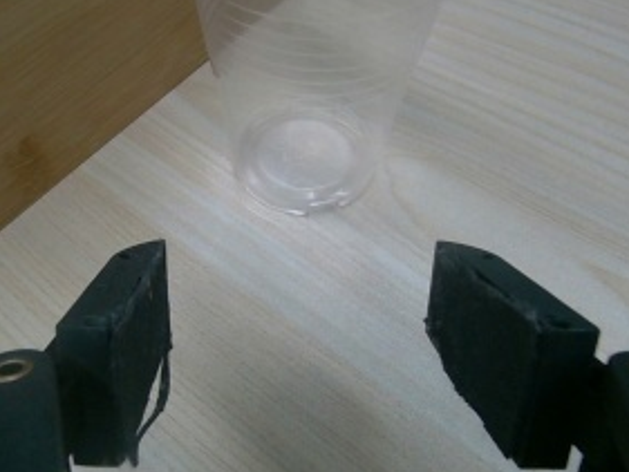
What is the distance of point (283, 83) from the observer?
112 millimetres

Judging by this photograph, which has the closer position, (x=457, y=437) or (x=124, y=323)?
(x=124, y=323)

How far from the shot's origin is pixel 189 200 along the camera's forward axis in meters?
0.159

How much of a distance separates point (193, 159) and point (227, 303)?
0.186 feet

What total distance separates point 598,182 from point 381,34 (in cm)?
11.2

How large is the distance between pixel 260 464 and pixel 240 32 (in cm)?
10.2

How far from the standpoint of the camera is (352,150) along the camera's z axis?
13.7cm

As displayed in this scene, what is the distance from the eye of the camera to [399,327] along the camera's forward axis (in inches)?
5.60

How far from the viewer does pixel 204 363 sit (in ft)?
0.432

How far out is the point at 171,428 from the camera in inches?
4.79

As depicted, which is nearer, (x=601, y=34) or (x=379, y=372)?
(x=379, y=372)

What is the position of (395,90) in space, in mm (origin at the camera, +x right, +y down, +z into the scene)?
(20, -36, 125)

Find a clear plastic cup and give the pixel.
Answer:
(310,108)

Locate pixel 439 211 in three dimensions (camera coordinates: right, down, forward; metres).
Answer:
(0.040, -0.008, 0.165)

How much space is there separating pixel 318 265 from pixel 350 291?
1.3cm

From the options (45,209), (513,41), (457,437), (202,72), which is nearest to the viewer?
(457,437)

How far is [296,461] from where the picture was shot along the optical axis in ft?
0.396

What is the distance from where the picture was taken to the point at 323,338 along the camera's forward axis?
13.8 cm
